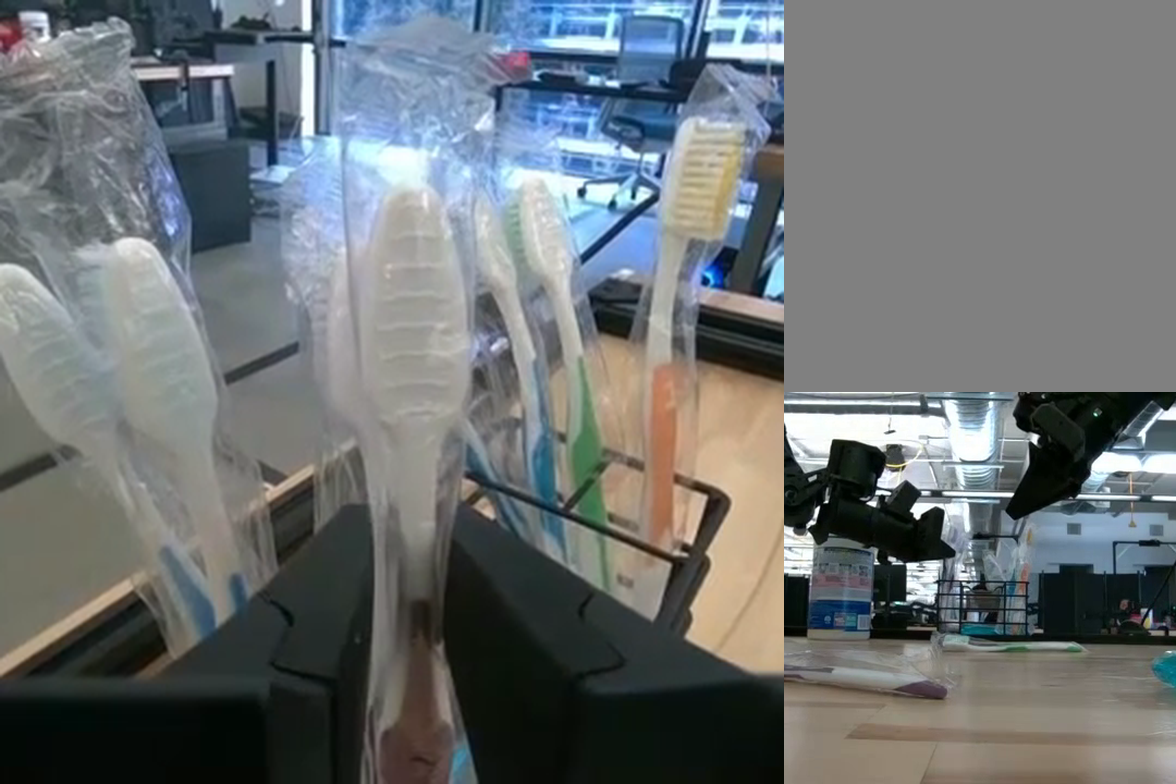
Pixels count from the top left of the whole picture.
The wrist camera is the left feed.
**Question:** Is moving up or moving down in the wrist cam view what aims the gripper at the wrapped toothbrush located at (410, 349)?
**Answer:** up

